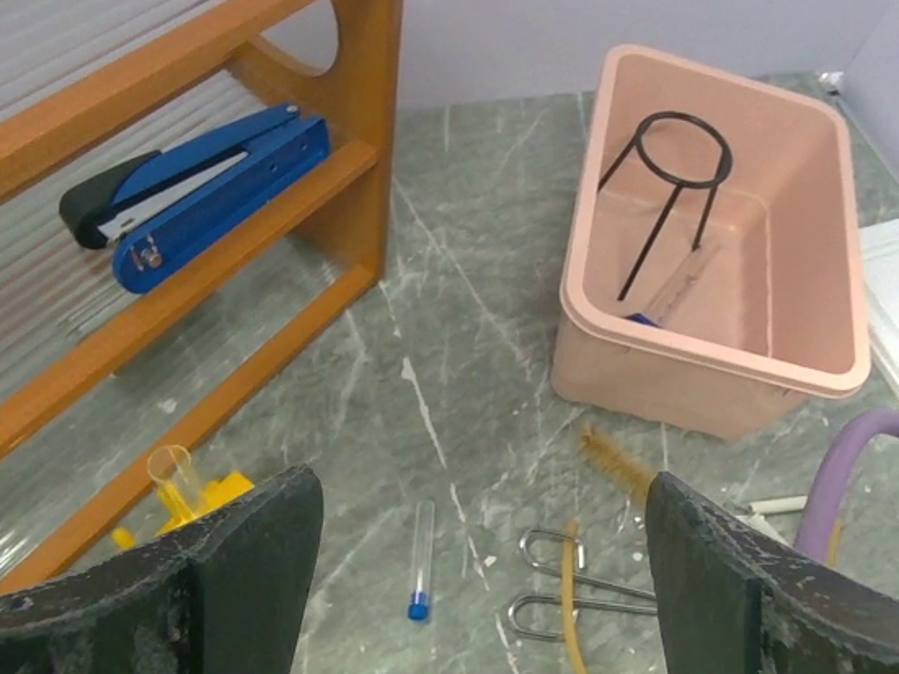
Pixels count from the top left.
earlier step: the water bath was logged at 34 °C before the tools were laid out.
In gripper-forward terms, how far away is the blue-capped vial near (421, 558) from the tips (centimetres)?
14.2 centimeters
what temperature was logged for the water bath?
it was logged at 34 °C.
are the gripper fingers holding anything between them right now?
no, nothing's gripped
Could you tell me how far to the left or right the blue-capped vial near (421, 558) is from the fingers (centimetres)?
left by 5.9 centimeters
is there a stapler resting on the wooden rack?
yes, a stapler is lying on the rack at the upper left.
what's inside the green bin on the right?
the bin is actually pink, and it holds a black ring stand with legs and a clear tube-like item.
